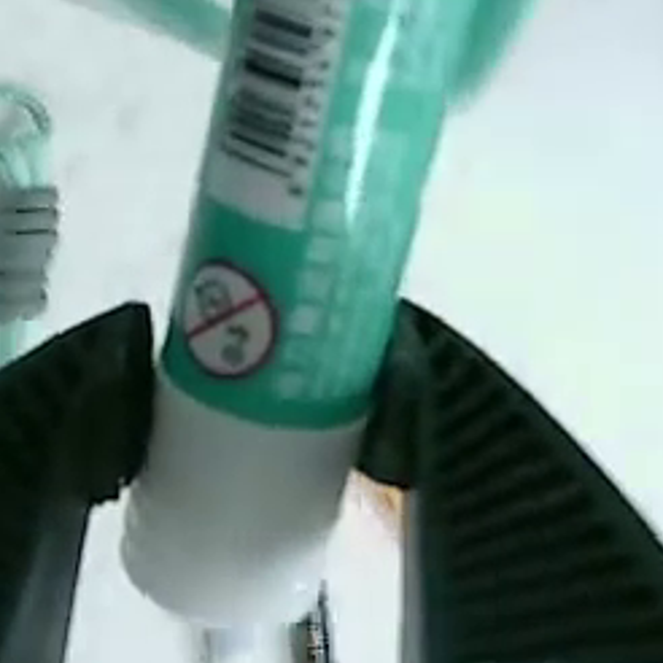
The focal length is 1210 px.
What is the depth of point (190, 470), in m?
0.127
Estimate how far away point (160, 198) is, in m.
0.397
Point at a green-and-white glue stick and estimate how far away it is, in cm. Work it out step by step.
Location: (340, 60)
Opposite edges: (215, 119), (427, 167)
Size in the image = √((427 − 215)² + (167 − 119)²) = 217 px
Real size ≈ 2.1 cm
Depth = focal length × real size ÷ size in the image = 1210 × 2.1 ÷ 217 = 11.7 cm
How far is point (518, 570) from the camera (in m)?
0.098
